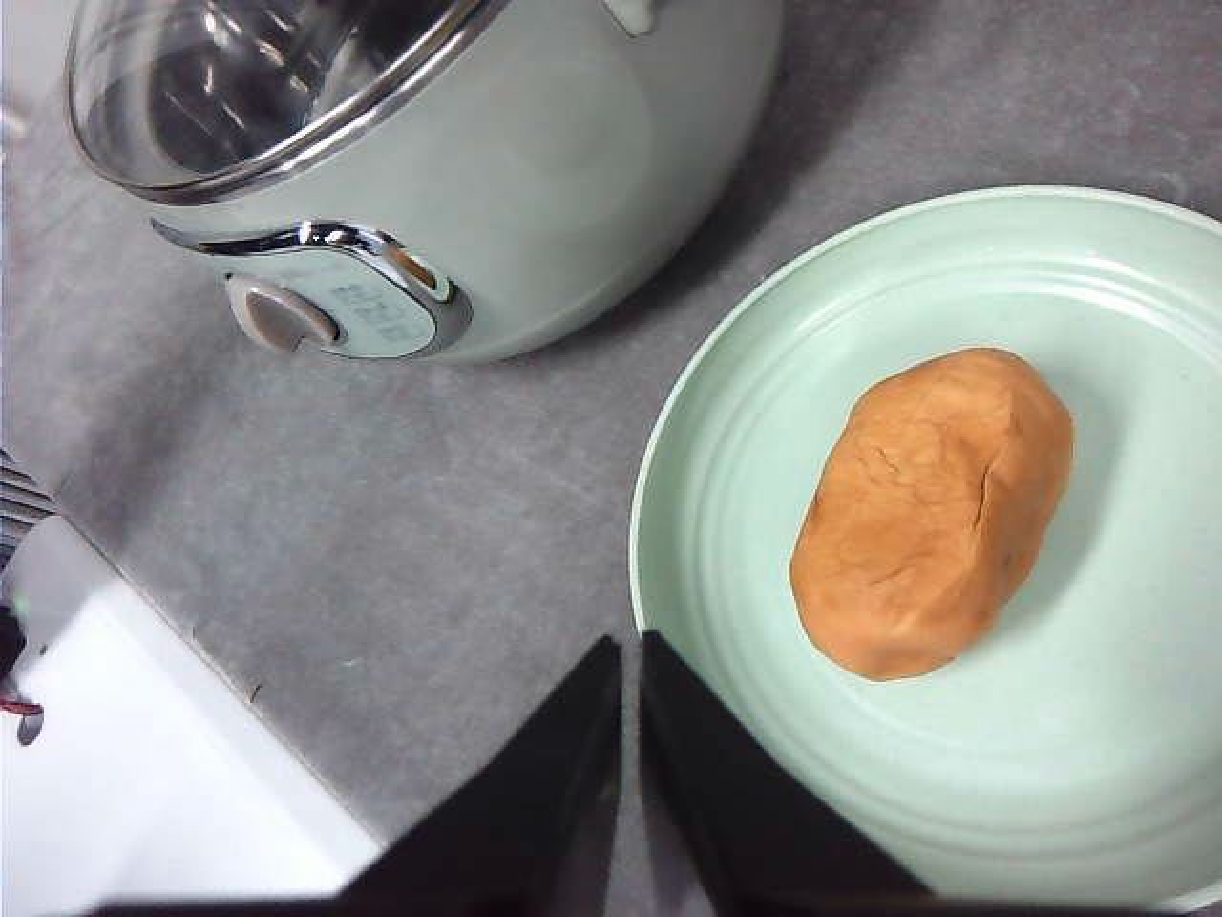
Please tell me how long the potato at pixel 938,511 is. (Unit: cm) 8.9
hey which is further back, the potato at pixel 938,511 or the green plate at pixel 762,383 green plate
Before the grasp: does the potato at pixel 938,511 fit within a 8 centimeters grip aperture? Answer yes or no. Yes.
